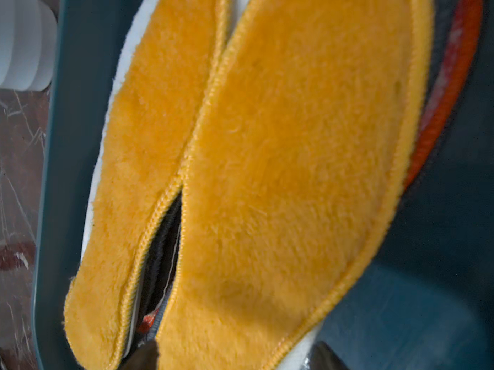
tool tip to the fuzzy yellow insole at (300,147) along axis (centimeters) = 2
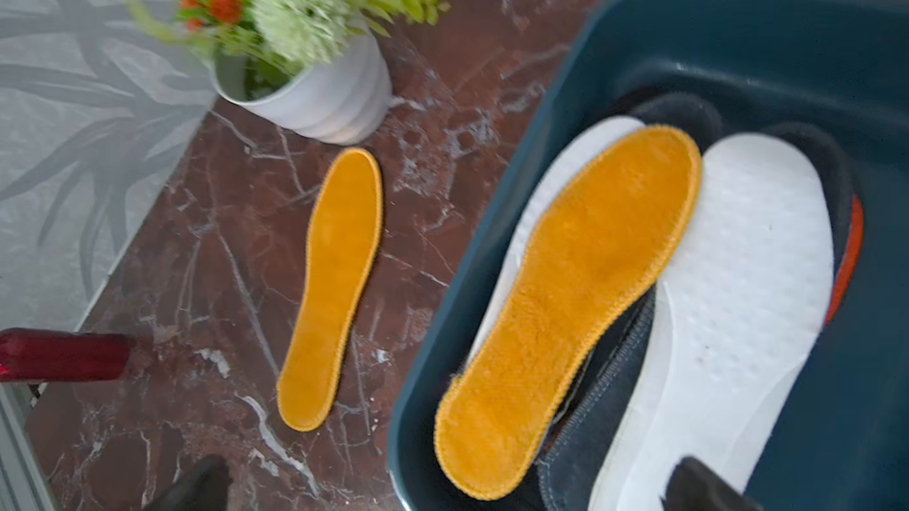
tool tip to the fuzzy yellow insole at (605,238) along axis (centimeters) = 17
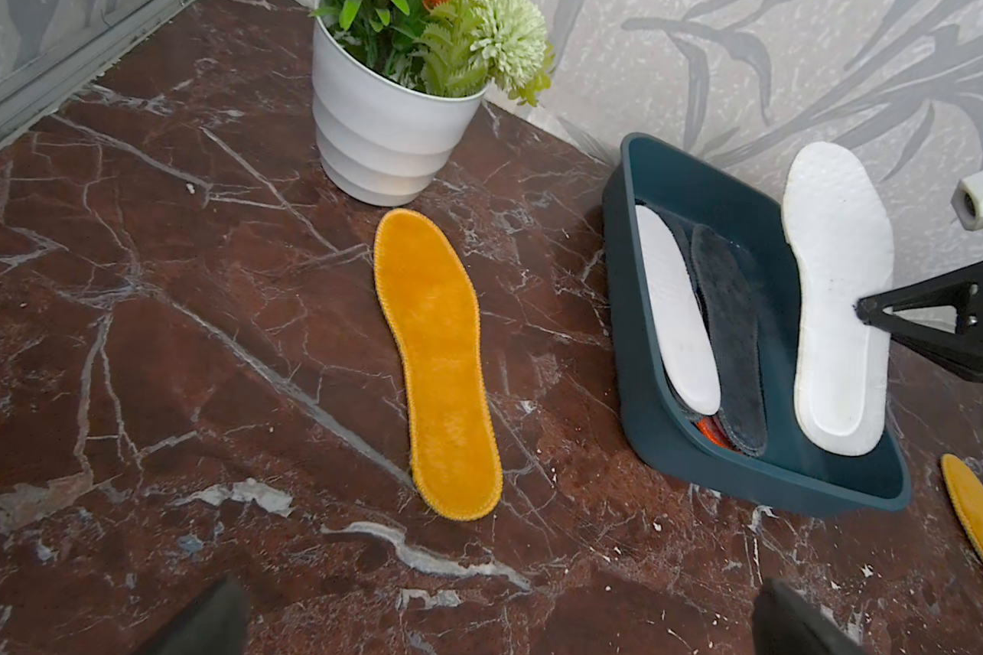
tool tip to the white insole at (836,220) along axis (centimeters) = 32
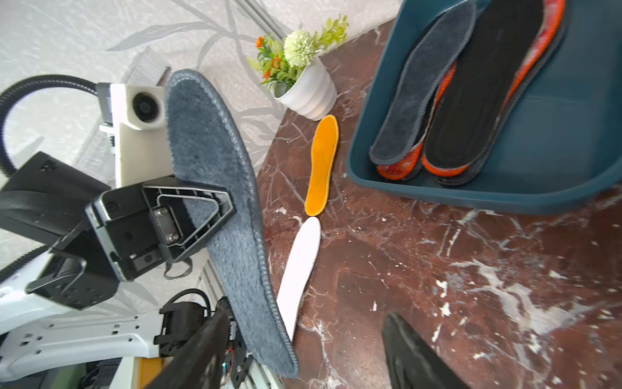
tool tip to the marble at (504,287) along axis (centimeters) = 9
